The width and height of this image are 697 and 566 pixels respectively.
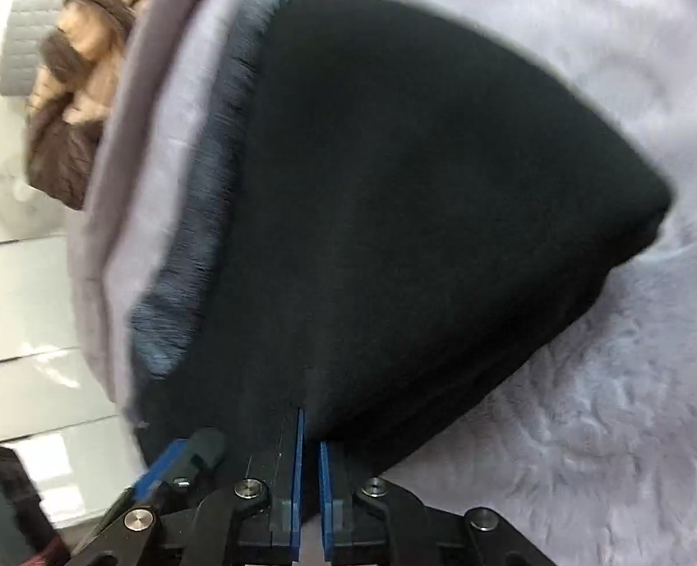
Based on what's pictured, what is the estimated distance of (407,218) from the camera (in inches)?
3.99

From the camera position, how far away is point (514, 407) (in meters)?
0.097

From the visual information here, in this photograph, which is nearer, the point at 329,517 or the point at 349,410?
the point at 329,517

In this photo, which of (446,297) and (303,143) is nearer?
(446,297)

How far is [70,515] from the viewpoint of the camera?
82.3 centimetres

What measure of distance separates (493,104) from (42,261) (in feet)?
6.844

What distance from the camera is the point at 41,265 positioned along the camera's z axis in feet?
4.419

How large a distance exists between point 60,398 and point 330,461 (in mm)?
1627

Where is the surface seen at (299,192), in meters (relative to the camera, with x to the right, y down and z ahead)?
(-0.019, -0.037, 0.139)

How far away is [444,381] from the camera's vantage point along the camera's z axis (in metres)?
0.101

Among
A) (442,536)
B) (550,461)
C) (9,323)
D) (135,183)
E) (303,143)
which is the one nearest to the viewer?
(442,536)

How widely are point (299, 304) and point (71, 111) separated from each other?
1.454 ft

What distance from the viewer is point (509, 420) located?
97 mm

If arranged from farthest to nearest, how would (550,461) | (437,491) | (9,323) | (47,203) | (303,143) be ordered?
1. (47,203)
2. (9,323)
3. (303,143)
4. (437,491)
5. (550,461)

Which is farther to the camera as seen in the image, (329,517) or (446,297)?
(446,297)

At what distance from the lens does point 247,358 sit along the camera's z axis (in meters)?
0.160

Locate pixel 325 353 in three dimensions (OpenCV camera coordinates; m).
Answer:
(-0.007, 0.023, 0.111)

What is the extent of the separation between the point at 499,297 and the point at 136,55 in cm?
32.2

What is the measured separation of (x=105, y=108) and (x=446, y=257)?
44.2cm

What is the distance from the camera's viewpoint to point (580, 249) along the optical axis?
0.255ft

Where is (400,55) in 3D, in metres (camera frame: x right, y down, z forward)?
(0.020, -0.079, 0.103)

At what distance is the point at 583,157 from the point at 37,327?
74.16 inches

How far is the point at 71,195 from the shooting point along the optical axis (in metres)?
0.375
